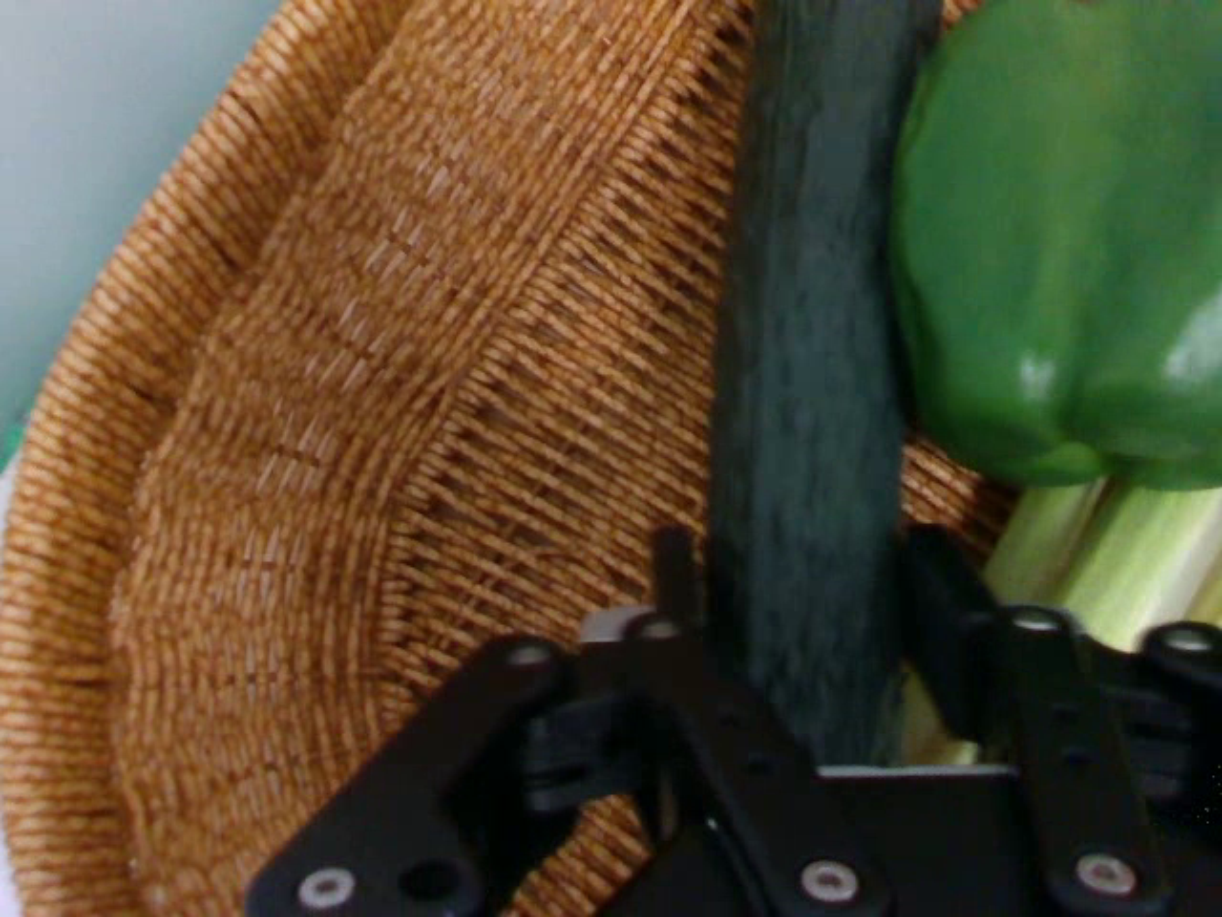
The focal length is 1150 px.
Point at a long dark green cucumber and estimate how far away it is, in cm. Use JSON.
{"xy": [808, 405], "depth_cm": 19.6}
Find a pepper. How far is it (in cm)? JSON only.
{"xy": [1058, 201], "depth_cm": 18.5}
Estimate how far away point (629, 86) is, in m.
0.26
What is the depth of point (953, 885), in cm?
10.3
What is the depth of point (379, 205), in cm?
23.3
